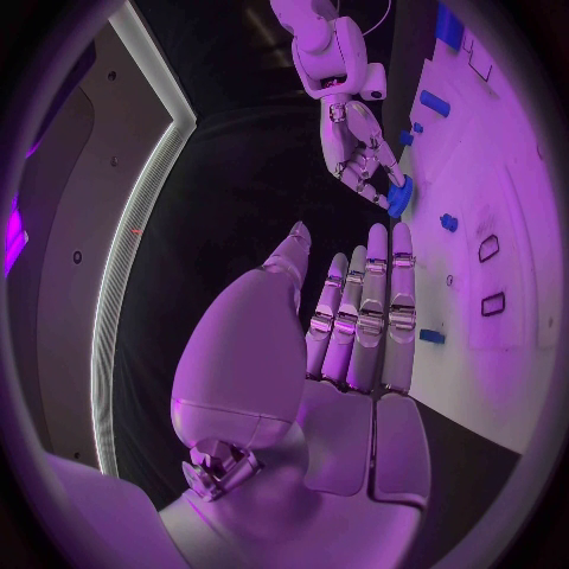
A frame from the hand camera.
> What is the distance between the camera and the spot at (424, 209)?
18.8 cm
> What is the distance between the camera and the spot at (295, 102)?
83.6 cm
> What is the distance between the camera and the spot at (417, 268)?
20.1 cm
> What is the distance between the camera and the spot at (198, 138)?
110.0 cm
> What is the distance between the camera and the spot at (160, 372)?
70.9 cm
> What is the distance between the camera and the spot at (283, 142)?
79.5 cm
